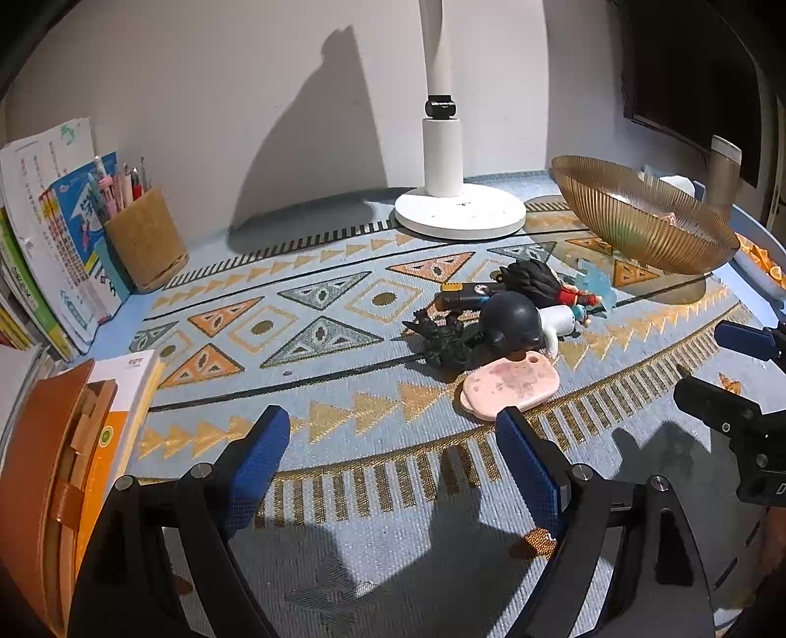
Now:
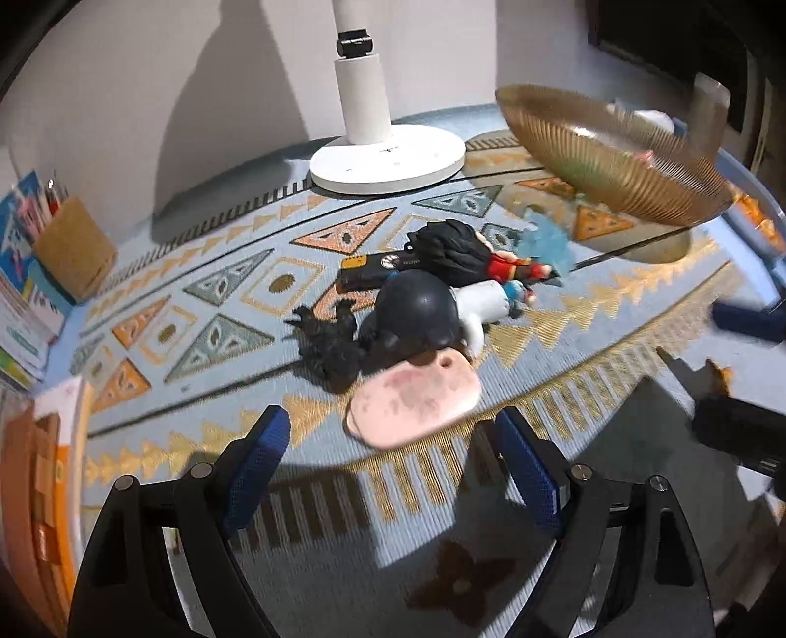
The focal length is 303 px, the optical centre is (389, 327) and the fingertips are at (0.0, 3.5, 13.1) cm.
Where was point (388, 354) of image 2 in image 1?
[491, 351]
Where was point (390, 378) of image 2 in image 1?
[494, 368]
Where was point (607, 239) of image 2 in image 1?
[638, 286]
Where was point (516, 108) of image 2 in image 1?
[567, 176]
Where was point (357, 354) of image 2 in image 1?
[467, 350]
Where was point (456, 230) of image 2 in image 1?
[538, 267]
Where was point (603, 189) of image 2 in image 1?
[635, 245]
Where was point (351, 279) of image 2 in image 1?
[452, 299]
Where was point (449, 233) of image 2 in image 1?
[534, 268]
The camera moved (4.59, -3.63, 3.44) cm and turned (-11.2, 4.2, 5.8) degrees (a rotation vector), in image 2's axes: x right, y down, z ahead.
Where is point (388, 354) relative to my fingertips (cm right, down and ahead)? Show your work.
Match in image 1: (491, 351)
Lens distortion: small
Without the rotation = (491, 351) rotated by (11.2, -4.2, -5.8) degrees = (466, 283)
Parallax in x = 466 - 388 = 78 px
Pixels from centre = 466 - 389 = 77 px
Depth = (focal length * move right - pixels from centre * move ahead) / parallax = (303 * 4.59 - 77 * 3.44) / 78 = (1390.77 - 264.88) / 78 = 1125.89 / 78 = 14.4 cm
Right of the camera = (x - centre x) * depth / focal length = (388 - 389) * 14.4 / 303 = 0.0 cm
Down from the camera = (y - centre y) * depth / focal length = (354 - 327) * 14.4 / 303 = 1.3 cm
From the fingertips = (right, down, depth) - fingertips = (0.0, 1.3, 14.4) - (0.0, 3.5, 13.1) = (0.0, -2.2, 1.3) cm
Would closing now pinch that exact spot? no
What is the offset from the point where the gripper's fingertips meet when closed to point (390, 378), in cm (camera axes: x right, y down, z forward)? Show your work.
Match in image 1: (494, 368)
Lens distortion: too large to triangulate
Depth ≈ 12.8 cm
Right of the camera = (x - centre x) * depth / focal length = (390 - 389) * 12.8 / 303 = 0.0 cm
Down from the camera = (y - centre y) * depth / focal length = (378 - 327) * 12.8 / 303 = 2.2 cm
From the fingertips = (right, down, depth) - fingertips = (0.0, 2.2, 12.8) - (0.0, 3.5, 13.1) = (0.0, -1.3, -0.3) cm
Would closing now pinch that exact spot? maybe
